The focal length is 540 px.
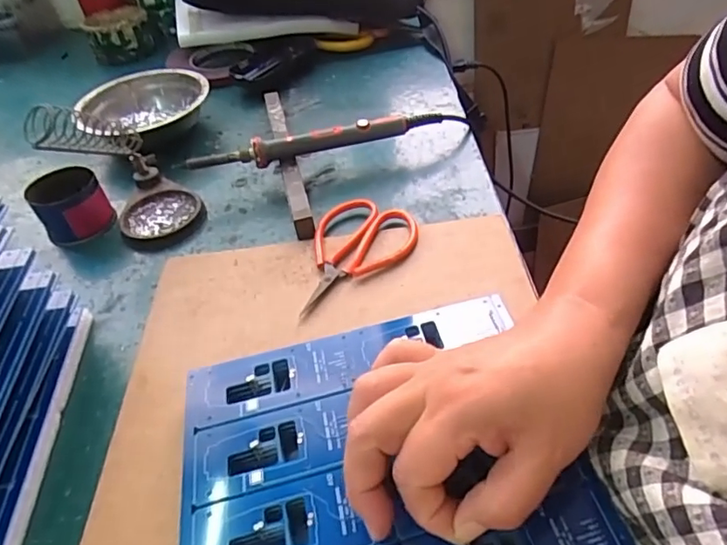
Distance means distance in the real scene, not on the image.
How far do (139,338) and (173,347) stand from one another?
0.028 metres

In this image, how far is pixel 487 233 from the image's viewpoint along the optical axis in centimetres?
40.9

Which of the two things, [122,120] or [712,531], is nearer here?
[712,531]

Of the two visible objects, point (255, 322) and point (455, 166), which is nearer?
point (255, 322)

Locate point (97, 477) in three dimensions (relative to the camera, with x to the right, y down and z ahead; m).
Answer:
(-0.143, 0.109, 0.314)

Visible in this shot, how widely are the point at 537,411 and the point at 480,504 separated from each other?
4.4 cm

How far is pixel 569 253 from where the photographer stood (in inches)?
11.26

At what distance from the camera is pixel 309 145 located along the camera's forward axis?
46.5 centimetres

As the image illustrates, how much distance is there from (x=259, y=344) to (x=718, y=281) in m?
0.263

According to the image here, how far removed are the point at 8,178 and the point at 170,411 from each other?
345mm

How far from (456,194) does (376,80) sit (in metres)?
0.221

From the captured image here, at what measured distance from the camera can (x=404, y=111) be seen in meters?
0.539

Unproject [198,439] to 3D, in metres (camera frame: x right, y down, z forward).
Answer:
(-0.085, 0.086, 0.298)

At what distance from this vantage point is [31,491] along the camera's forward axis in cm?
30.7

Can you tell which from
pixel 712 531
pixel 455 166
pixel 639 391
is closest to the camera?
pixel 712 531

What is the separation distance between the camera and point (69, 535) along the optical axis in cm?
29.4

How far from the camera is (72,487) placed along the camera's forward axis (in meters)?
0.313

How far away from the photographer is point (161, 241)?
0.441m

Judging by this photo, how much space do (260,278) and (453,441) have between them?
223 mm

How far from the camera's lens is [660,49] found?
2.576 feet

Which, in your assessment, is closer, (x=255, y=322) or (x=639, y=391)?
(x=639, y=391)

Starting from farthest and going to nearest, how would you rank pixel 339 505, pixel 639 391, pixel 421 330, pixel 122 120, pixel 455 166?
1. pixel 122 120
2. pixel 455 166
3. pixel 421 330
4. pixel 339 505
5. pixel 639 391

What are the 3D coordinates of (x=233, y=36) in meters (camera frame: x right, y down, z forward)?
(-0.147, -0.271, 0.611)
